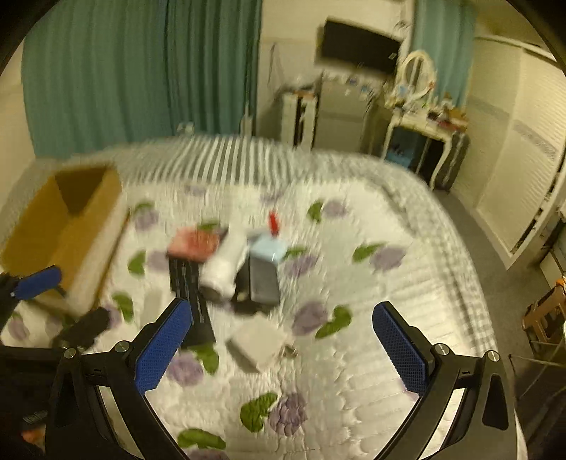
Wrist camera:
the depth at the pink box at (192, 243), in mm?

About 307 mm

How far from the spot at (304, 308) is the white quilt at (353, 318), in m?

About 0.060 m

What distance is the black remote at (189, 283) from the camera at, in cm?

About 26.3 cm

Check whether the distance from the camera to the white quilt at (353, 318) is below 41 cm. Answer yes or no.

Yes

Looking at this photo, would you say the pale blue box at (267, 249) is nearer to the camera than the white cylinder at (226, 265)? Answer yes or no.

No

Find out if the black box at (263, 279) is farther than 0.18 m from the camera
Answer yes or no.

Yes

